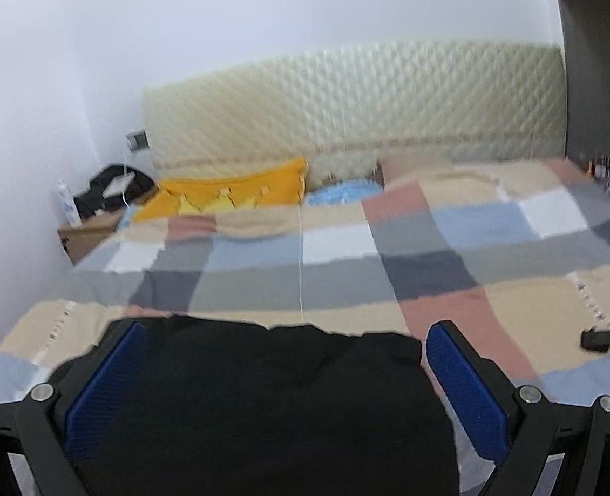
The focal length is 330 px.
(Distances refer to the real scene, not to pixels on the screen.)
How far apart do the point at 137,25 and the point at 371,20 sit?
104.7 cm

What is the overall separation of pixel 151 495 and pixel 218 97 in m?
1.264

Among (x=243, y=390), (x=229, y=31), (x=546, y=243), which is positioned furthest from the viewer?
(x=229, y=31)

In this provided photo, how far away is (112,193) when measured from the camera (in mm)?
1380

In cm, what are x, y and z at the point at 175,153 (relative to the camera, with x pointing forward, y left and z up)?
(130.8, 55.6, 40.2)

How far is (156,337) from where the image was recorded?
1.335ft

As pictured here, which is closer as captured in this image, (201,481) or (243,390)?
(201,481)

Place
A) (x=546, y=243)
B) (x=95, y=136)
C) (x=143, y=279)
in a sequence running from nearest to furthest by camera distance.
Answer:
(x=546, y=243) < (x=143, y=279) < (x=95, y=136)

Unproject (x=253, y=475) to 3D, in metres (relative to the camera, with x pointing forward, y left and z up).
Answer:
(0.245, 0.043, -0.206)

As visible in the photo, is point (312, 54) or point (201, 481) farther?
point (312, 54)

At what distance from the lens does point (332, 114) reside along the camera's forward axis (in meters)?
1.130

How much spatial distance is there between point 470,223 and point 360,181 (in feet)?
1.500

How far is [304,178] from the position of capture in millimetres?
1251

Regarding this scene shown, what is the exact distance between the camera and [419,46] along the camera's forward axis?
0.949m

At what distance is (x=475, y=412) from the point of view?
7.6 cm

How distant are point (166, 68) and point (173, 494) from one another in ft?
4.979

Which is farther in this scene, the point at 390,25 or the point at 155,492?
the point at 390,25

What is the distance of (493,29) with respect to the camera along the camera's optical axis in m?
0.919

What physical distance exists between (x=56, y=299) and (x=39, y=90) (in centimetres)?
108.2

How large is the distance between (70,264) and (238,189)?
101.5cm

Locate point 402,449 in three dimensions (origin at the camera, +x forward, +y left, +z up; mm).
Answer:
(266, -95, -193)

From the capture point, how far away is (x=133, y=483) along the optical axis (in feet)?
0.760

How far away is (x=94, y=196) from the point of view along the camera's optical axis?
1.362 meters
